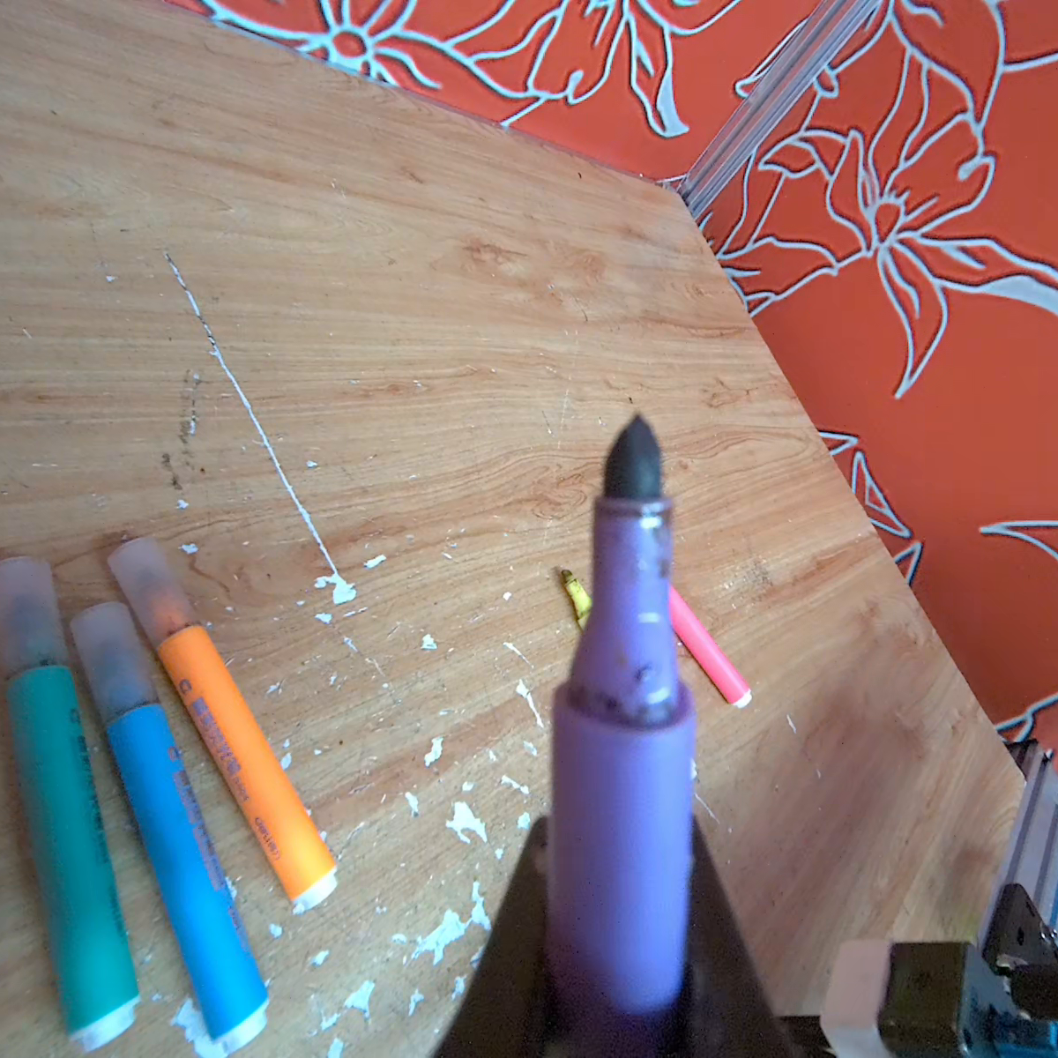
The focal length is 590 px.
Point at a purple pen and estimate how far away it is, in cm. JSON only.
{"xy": [618, 875], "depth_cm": 5.7}
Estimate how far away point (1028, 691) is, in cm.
63.2
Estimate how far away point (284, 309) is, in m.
0.309
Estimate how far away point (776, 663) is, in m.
0.422
